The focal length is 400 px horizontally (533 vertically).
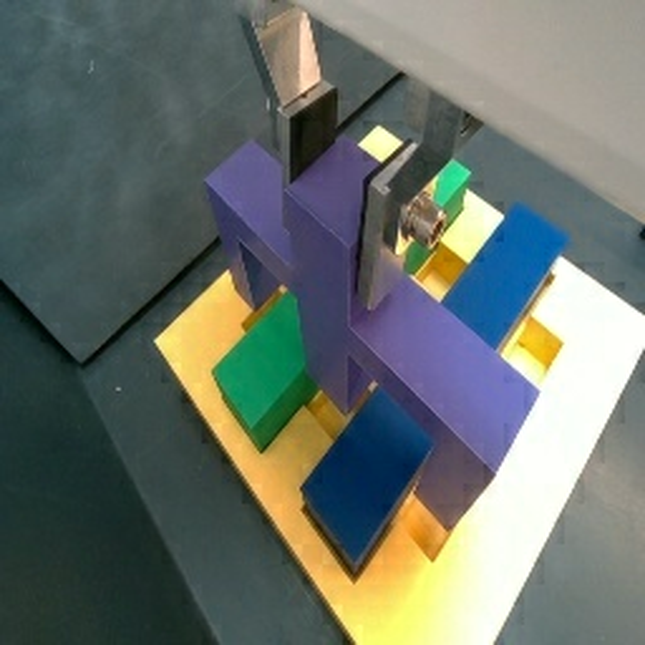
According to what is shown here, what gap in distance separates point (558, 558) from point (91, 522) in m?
0.279

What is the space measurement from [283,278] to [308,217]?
4.5cm

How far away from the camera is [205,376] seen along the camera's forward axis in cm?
25.3

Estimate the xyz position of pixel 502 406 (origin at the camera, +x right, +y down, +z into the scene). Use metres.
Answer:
(0.064, 0.021, 0.134)

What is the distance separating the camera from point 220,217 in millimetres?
197

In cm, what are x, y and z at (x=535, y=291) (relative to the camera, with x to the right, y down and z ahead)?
(13.1, -1.5, 23.4)

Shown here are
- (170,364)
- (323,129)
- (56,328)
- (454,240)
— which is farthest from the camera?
(56,328)

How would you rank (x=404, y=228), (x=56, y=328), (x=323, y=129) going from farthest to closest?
1. (x=56, y=328)
2. (x=323, y=129)
3. (x=404, y=228)

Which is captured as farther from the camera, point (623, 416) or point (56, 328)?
point (56, 328)

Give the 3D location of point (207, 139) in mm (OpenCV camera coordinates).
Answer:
(-97, -126, 357)

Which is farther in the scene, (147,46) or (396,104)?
(396,104)

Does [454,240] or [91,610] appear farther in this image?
[454,240]

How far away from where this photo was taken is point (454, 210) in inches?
11.23

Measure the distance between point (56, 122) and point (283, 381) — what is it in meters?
0.246

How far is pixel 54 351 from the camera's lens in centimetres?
31.5

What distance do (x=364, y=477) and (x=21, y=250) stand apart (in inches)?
11.24

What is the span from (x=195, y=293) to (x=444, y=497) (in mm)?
257

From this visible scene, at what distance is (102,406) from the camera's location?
0.310 m

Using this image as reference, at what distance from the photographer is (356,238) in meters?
0.124

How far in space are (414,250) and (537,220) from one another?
0.259 feet

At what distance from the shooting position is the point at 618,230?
1.132 feet

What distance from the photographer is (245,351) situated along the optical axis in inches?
8.88

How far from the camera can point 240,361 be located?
22.3cm
